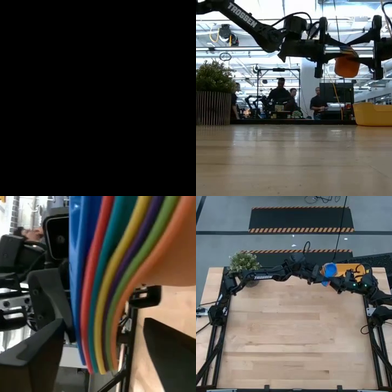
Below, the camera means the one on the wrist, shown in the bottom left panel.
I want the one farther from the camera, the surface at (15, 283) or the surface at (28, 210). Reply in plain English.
Probably the surface at (28, 210).
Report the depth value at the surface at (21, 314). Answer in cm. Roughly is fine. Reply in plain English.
About 19 centimetres.
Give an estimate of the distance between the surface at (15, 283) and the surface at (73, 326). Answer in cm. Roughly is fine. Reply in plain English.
It's about 10 centimetres.
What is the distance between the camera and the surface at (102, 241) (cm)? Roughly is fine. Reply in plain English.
It's roughly 7 centimetres from the lens.
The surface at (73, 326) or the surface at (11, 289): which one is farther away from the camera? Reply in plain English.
The surface at (11, 289) is the farther one.
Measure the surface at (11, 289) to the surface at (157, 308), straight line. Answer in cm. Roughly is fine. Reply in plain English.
Looks like 46 centimetres.
